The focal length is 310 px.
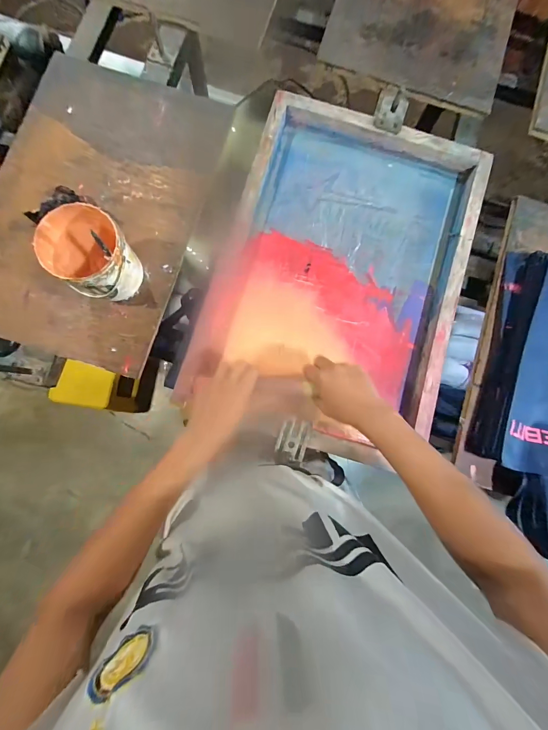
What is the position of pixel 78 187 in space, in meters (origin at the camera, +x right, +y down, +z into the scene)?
(-0.396, -0.360, 0.620)

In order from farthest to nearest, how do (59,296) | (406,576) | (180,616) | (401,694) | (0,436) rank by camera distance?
(0,436), (59,296), (406,576), (180,616), (401,694)

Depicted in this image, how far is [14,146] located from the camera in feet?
2.087

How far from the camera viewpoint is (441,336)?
56.8 cm

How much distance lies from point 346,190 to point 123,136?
1.557 ft

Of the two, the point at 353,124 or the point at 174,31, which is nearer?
the point at 353,124

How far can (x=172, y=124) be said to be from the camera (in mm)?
646

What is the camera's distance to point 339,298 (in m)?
0.606

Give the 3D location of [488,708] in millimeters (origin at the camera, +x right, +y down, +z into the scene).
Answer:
(120, 192, 171)

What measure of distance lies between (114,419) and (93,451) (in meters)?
0.212

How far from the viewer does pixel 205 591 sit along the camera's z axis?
257 mm

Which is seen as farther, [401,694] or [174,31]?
[174,31]

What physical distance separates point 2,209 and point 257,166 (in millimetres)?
514

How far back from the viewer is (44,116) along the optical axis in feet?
2.077

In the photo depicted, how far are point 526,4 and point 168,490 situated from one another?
2.201m

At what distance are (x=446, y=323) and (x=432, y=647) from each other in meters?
0.503

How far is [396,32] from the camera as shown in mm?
693

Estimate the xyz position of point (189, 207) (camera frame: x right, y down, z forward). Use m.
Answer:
(-0.174, -0.325, 0.631)

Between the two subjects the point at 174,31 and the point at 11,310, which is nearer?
the point at 11,310

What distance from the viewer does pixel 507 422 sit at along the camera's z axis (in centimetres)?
53.9

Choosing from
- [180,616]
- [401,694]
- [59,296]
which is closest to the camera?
[401,694]

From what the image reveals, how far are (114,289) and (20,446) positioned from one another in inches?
62.88

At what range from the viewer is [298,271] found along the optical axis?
611 mm
